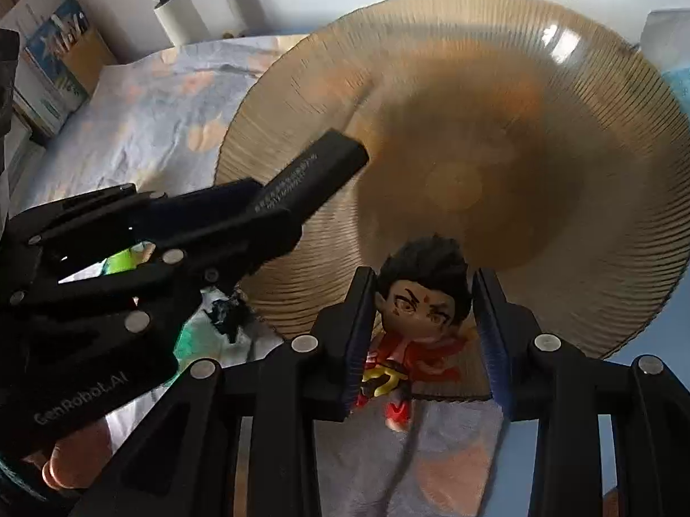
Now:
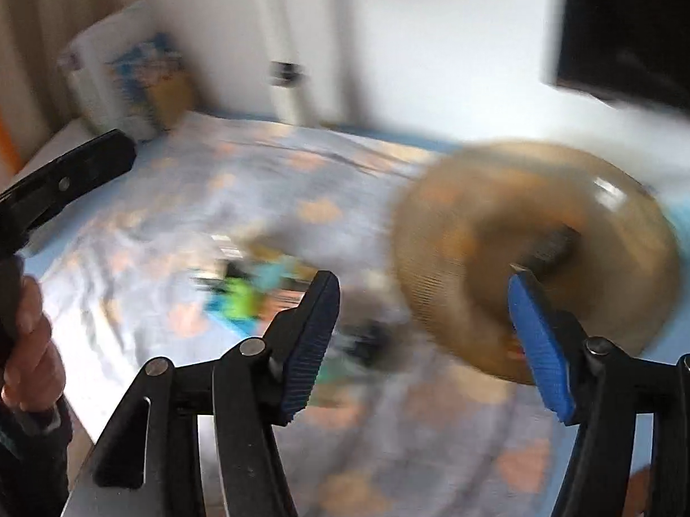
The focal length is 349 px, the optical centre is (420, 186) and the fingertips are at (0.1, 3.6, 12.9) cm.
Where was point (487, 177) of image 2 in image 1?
[389, 48]
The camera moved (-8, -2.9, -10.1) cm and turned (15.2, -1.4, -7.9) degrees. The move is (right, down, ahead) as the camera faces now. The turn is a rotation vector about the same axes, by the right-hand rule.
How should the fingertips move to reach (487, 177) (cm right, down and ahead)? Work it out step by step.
Match in image 1: (389, 48)
Lens distortion: small
With the camera's turn undone = (389, 48) rotated by (-15.2, 1.4, 7.9) degrees = (411, 145)
Parallax in x = 411 - 487 = -76 px
Pixels from centre = 411 - 420 = -9 px
Depth = (focal length * move right - pixels from centre * move ahead) / parallax = (349 * (-8) - (-9) * (-10.1)) / (-76) = (-2792 - 90.9) / (-76) = -2882.9 / (-76) = 37.9 cm
Right of the camera = (x - centre x) * depth / focal length = (487 - 420) * 37.9 / 349 = 7.3 cm
Down from the camera = (y - centre y) * depth / focal length = (177 - 186) * 37.9 / 349 = -1.0 cm
Offset = (right, down, depth) - fingertips = (7.3, -1.0, 37.9) - (0.1, 3.6, 12.9) = (7.2, -4.6, 25.0) cm
Is that point where the fingertips would close? no
